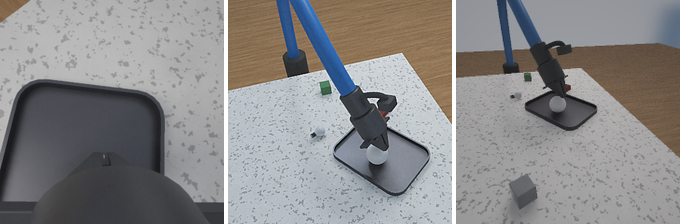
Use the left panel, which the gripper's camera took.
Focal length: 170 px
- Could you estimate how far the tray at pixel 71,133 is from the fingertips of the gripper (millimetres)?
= 75
